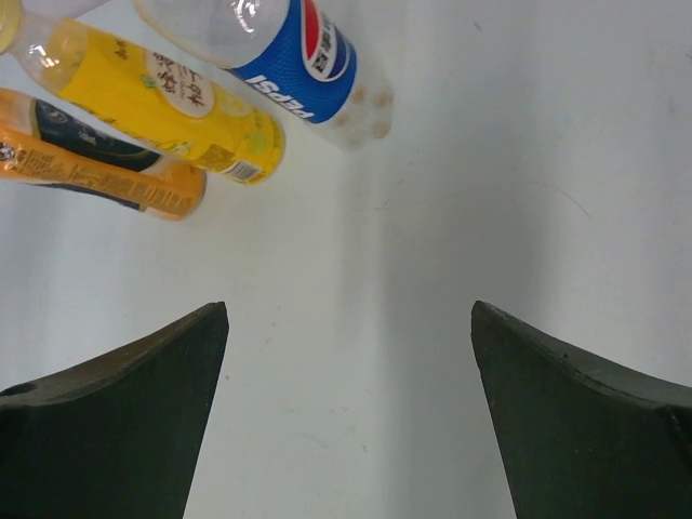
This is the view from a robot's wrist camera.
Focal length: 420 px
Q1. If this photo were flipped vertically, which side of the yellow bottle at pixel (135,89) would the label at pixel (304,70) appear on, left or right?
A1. right

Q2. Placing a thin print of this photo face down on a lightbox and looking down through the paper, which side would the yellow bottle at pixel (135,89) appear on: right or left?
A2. right

